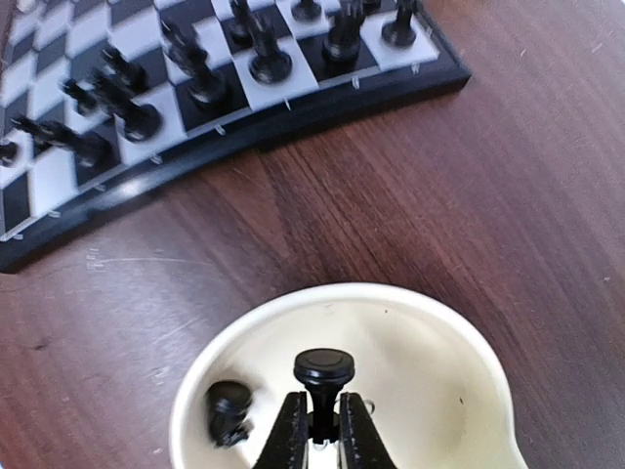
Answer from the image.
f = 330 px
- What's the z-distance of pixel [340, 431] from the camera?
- Relative to the camera, pixel [340, 431] sits at a depth of 76 millimetres.
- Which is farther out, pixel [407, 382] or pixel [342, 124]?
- Checking pixel [407, 382] against pixel [342, 124], the farther from the camera turns out to be pixel [342, 124].
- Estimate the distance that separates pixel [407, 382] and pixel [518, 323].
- The Euclidean distance from pixel [407, 382] to pixel [518, 323] measures 65 millimetres.
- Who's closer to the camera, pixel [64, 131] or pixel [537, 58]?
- Between pixel [537, 58] and pixel [64, 131], the nearer to the camera turns out to be pixel [64, 131].
